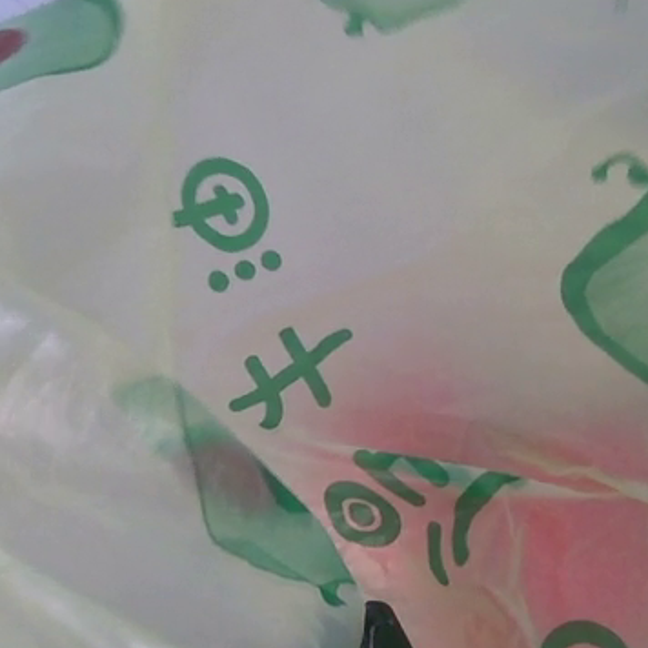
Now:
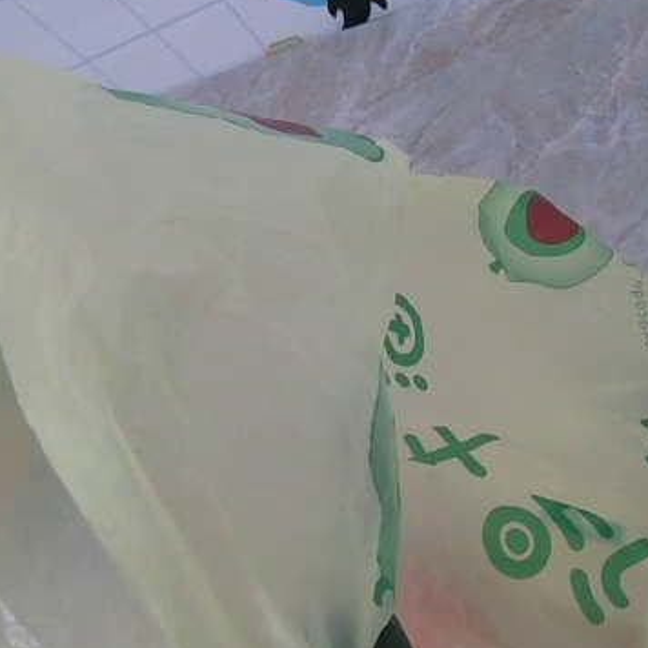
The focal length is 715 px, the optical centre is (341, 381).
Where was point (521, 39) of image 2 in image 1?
out of view
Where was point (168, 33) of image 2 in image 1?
out of view
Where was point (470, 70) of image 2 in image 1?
out of view
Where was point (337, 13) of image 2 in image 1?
out of view
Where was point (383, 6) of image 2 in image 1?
out of view
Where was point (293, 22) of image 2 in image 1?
out of view
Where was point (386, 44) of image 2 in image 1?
out of view
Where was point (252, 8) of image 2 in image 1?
out of view
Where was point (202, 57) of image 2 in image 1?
out of view
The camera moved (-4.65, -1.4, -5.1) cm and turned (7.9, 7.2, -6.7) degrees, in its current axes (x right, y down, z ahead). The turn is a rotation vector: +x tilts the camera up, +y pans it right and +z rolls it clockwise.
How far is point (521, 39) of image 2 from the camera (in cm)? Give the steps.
In image 1: out of view, so can't triangulate
Estimated depth ≈ 38.6 cm
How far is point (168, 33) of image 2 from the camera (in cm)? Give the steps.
In image 1: out of view, so can't triangulate
Estimated depth ≈ 52.8 cm
